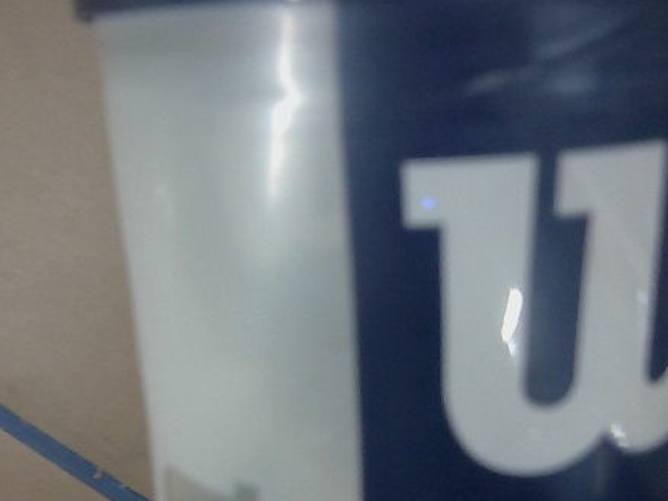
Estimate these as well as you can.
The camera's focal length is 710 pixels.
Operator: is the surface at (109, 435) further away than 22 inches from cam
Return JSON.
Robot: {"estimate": false}
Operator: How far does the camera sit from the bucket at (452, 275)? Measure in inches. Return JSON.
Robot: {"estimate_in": 4.7}
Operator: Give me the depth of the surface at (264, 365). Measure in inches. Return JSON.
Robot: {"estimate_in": 4.5}
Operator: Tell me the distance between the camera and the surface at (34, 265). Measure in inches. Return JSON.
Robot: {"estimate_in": 10.9}
